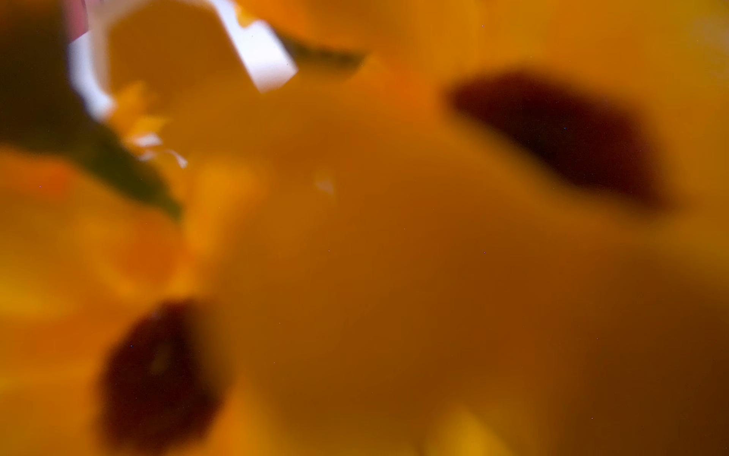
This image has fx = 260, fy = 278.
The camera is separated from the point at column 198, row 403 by 3 inches.
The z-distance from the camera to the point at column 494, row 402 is 3 inches.
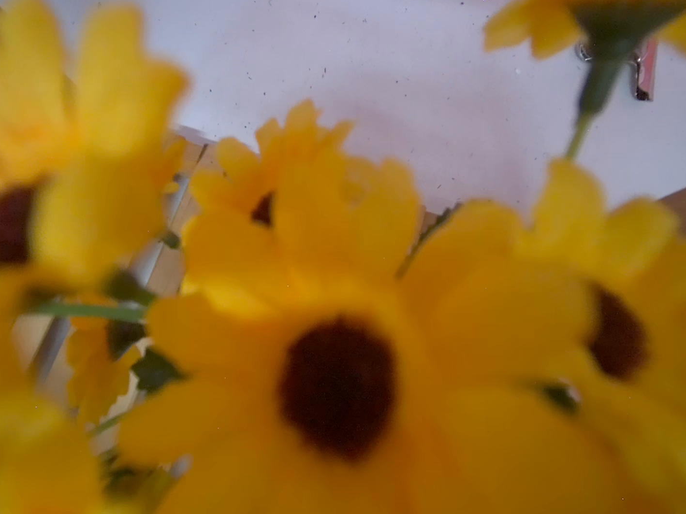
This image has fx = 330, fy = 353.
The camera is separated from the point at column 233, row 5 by 10 inches.
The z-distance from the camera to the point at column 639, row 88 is 9 inches.
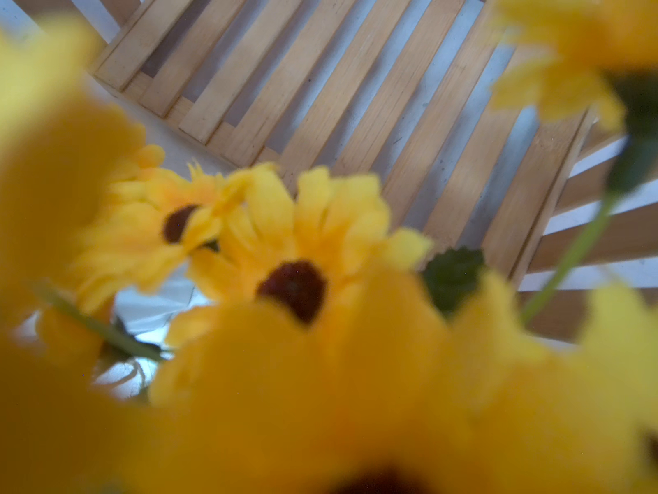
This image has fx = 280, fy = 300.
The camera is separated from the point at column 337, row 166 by 7 inches.
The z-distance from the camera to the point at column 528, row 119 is 7 inches.
